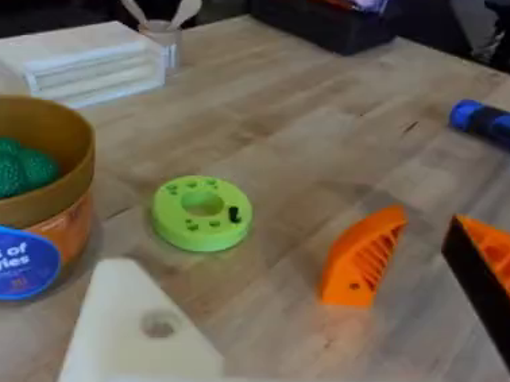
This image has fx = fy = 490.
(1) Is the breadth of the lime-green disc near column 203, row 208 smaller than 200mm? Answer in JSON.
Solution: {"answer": true}
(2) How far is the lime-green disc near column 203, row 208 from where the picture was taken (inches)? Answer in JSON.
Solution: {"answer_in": 17.7}
